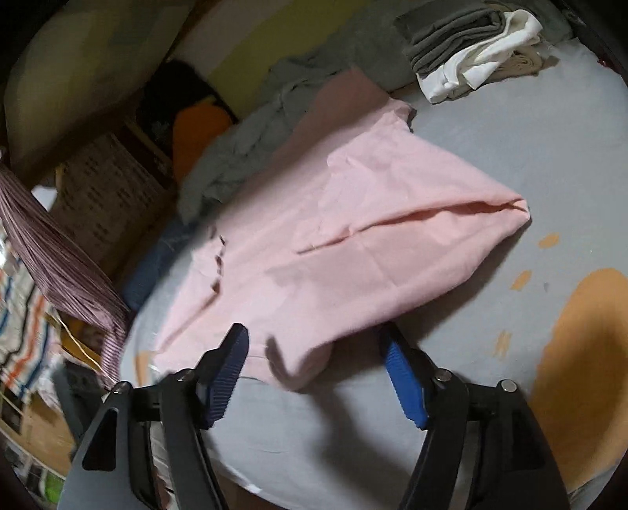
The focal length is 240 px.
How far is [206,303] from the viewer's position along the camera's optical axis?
266 millimetres

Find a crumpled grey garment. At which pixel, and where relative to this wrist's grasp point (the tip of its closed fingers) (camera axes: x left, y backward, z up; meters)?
(251,144), offset (0.207, -0.585, 0.435)

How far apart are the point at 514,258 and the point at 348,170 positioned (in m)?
0.18

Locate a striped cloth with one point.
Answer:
(59, 267)

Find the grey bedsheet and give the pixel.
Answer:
(510, 137)

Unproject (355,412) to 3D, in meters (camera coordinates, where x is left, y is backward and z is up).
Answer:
(-0.019, -0.094, -0.068)

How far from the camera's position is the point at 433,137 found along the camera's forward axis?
17.8 cm

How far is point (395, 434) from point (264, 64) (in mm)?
1262

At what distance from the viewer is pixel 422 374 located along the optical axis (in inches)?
2.92

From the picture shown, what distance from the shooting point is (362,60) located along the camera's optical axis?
0.43 meters

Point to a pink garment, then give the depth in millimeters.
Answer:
[353, 235], 157 millimeters

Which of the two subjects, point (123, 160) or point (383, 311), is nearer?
point (383, 311)

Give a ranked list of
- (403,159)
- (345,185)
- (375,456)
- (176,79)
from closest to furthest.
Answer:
(375,456) → (403,159) → (345,185) → (176,79)

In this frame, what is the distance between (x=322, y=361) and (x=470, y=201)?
0.11 m

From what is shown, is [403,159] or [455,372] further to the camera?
[403,159]

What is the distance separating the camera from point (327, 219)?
195mm

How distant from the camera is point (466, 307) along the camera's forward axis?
0.289 ft

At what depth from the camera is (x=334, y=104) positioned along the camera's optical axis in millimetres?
463

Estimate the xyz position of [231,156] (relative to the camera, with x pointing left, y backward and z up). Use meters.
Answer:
(0.291, -0.759, 0.384)

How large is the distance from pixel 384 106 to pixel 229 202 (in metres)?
0.49

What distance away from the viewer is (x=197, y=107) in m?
0.90
